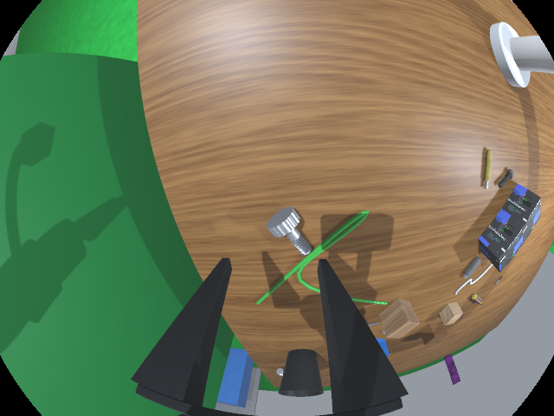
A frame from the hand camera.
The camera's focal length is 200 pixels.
Input: Distance, the spot at 357,70 to the cup near 301,374? Give it in cm. Return JSON.
Output: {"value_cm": 43.5}
Input: Distance, the block near 398,319 to the bolt near 285,225? Give it in cm. Return JSON.
Output: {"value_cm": 22.6}
Input: Distance, the spot at 107,224 to the plug near 487,168? Give it in cm. Return JSON.
Output: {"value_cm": 60.4}
